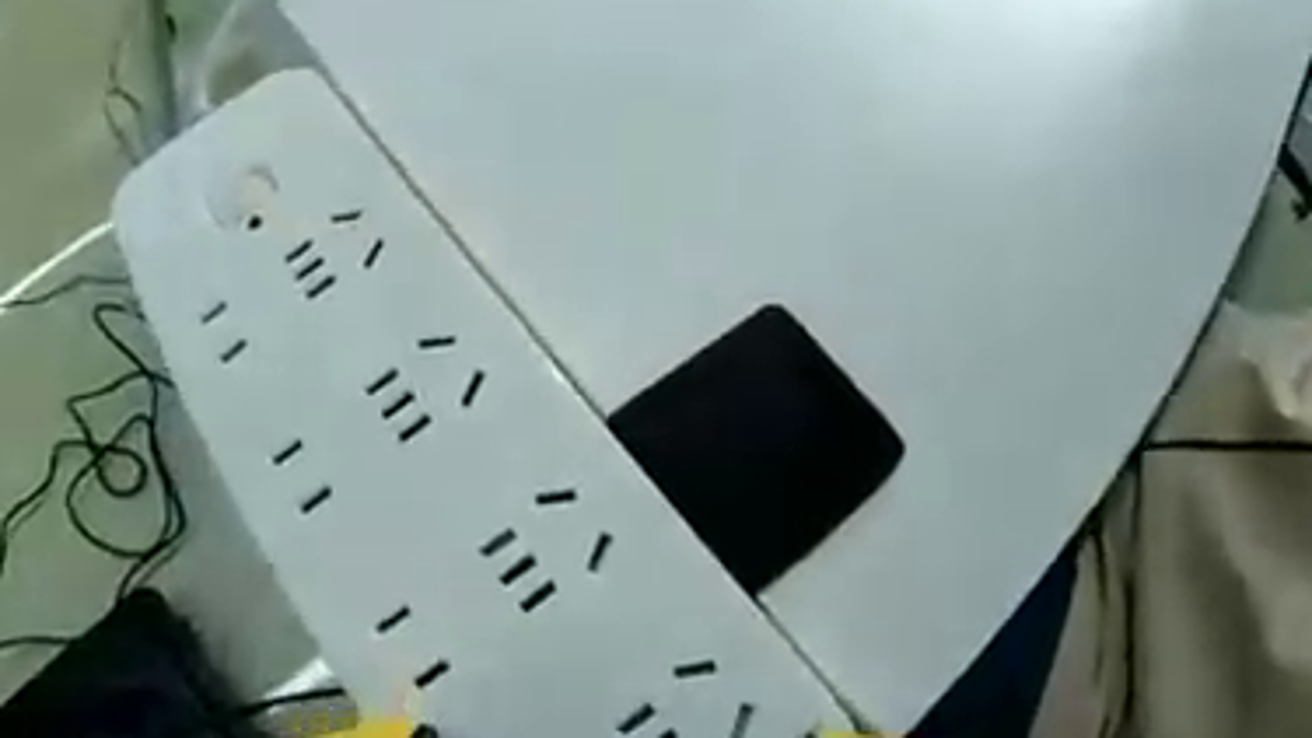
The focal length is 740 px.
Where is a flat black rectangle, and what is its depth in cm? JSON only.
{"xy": [757, 438], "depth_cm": 16.2}
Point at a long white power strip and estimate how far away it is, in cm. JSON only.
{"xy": [449, 501], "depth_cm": 13.9}
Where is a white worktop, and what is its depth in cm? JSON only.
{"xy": [904, 12], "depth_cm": 24.3}
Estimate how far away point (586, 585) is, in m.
0.134
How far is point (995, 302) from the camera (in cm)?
18.6
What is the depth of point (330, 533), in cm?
13.7
